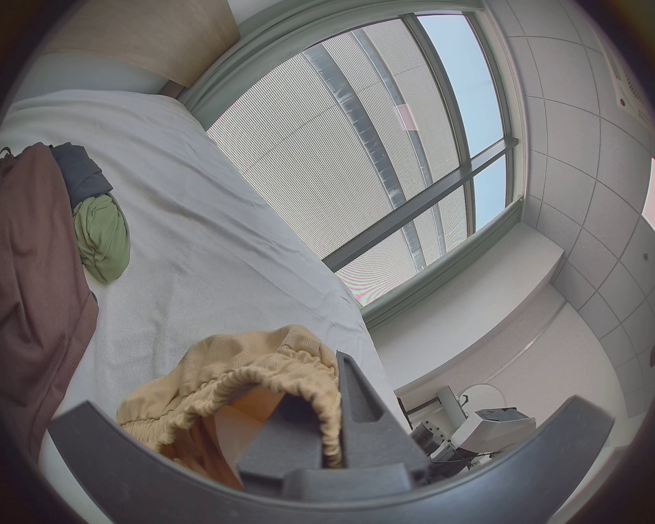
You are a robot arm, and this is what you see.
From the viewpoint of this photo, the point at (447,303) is 71 inches away.
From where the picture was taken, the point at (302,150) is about 41 inches away.
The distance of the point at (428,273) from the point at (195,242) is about 78 inches.
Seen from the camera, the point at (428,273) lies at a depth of 69 inches.
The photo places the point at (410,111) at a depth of 39 inches.
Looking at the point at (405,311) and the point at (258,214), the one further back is the point at (405,311).
